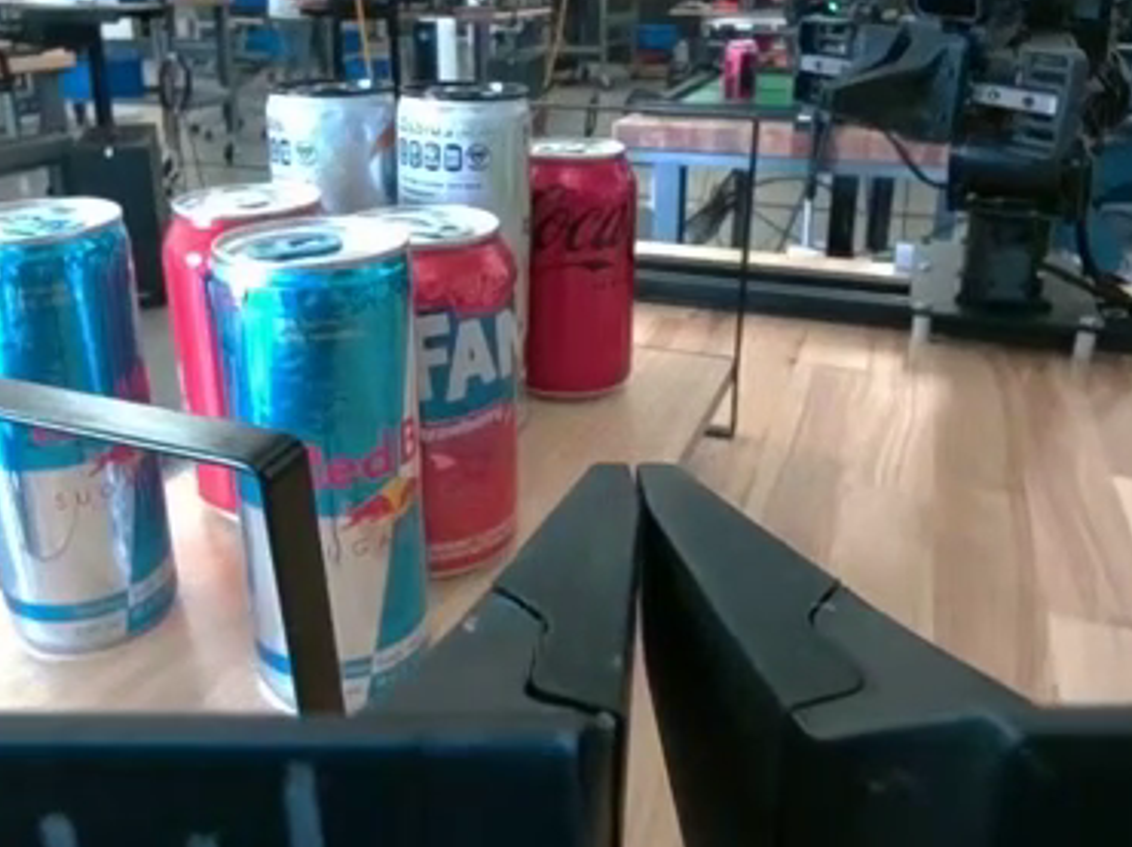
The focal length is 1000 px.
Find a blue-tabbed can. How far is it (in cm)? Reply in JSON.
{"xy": [35, 255], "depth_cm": 26.4}
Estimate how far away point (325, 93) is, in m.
0.425
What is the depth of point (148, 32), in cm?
471.2
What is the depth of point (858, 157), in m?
1.710
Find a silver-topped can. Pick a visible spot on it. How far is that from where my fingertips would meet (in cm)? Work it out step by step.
Where the fingertips would meet: pixel (640, 513), depth ≈ 11.0 cm
Silver-topped can: pixel (328, 117), depth ≈ 41.9 cm
Ahead = object depth - fingertip depth = 41.9 - 11.0 = 30.9 cm
Right of the fingertips ≈ -10.3 cm
Down from the fingertips ≈ -11.3 cm
Total distance = sqrt(ahead^2 + right^2 + down^2) = sqrt(30.9^2 + (-10.3)^2 + (-11.3)^2) = 34.5 cm
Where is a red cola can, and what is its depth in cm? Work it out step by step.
Location: (579, 175)
Opposite edges: (579, 396), (583, 142)
Size in pixels = sqrt((583 - 579)^2 + (396 - 142)^2) = 254 px
Real size ≈ 12.4 cm
Depth = focal length * real size / size in pixels = 1000 * 12.4 / 254 = 48.8 cm
